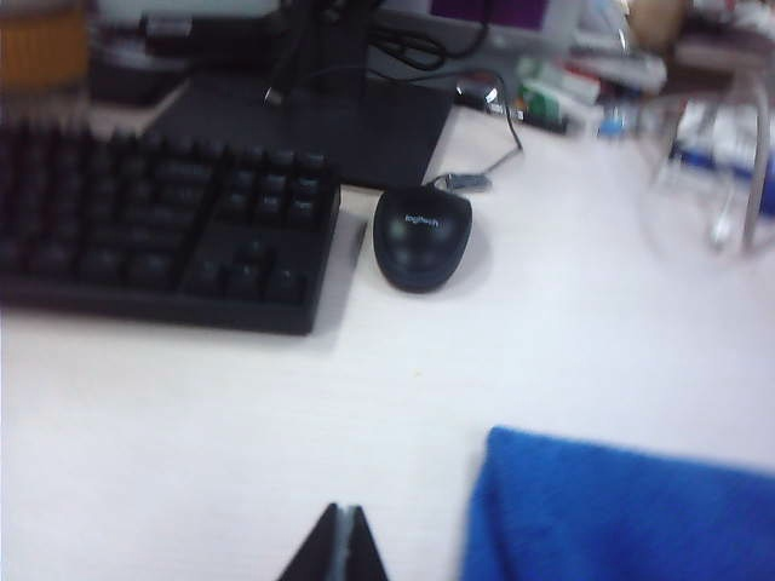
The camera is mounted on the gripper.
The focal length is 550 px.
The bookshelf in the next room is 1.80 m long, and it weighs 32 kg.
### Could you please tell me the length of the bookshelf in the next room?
1.80 m

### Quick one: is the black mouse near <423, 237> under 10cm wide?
Yep.

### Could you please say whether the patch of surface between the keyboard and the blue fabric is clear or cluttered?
Mostly clear

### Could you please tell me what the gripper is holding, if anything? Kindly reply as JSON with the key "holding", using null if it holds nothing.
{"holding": null}

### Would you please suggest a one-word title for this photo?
Workspace

